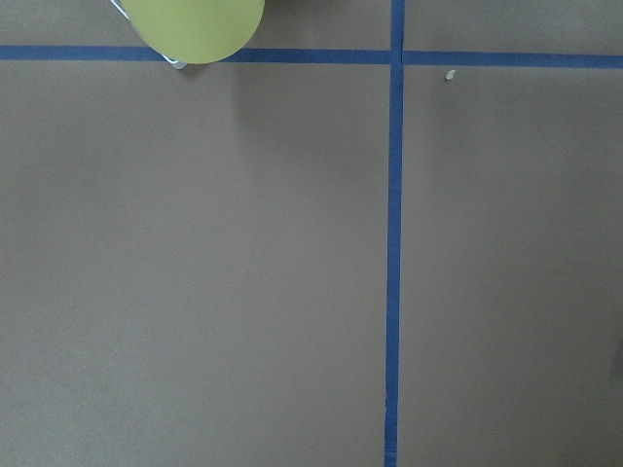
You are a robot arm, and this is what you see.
> What's the range from the camera to pixel x=596, y=422? Tell me briefly.
The range from the camera to pixel x=596, y=422 is 359 mm.
> Give the depth of pixel x=7, y=233 relative to the camera. Tell me briefly.
Pixel x=7, y=233 appears at a camera distance of 325 mm.
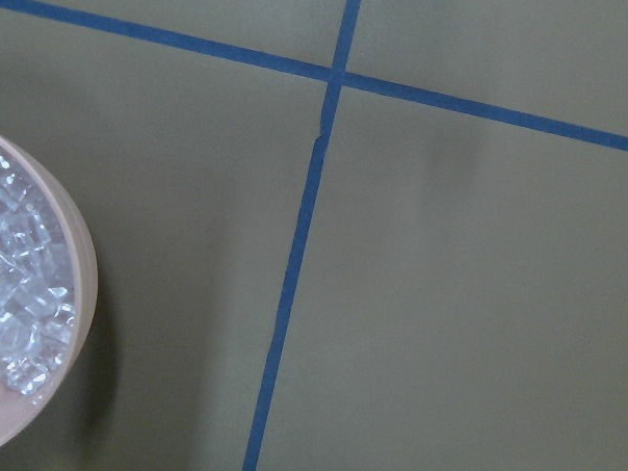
> What's the range from the camera to pixel x=206, y=388? Tell me briefly.
The range from the camera to pixel x=206, y=388 is 357 mm.
> Give the depth of pixel x=508, y=422 relative to the camera. Tell me briefly.
Pixel x=508, y=422 appears at a camera distance of 366 mm.
